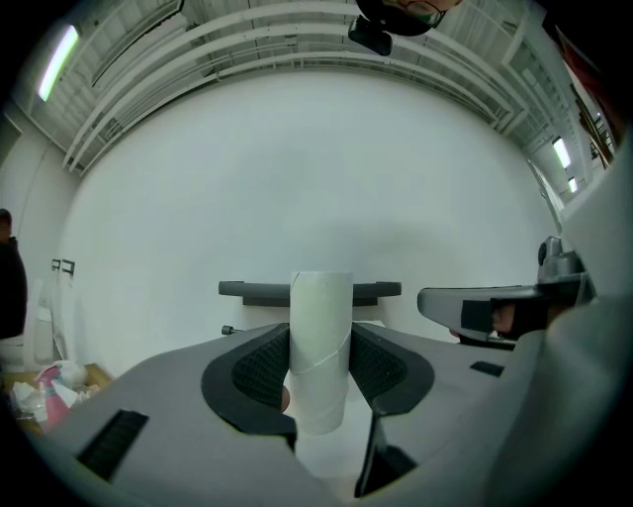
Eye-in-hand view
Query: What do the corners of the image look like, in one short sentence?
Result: The corners are dark, as the wide-angle lens leaves a black rim around the view.
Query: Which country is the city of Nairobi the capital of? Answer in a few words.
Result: Kenya
Query: I'm wondering how far the surface at (296, 331) is from the spot at (320, 308). (Unit: m)
Result: About 0.026 metres.
Query: Check if the surface at (312, 214) is closer to camera than the spot at (320, 308).
Result: No.
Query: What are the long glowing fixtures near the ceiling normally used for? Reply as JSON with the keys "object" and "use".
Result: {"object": "ceiling light", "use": "lighting a room"}
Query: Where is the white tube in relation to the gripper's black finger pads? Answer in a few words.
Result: Between the two pads
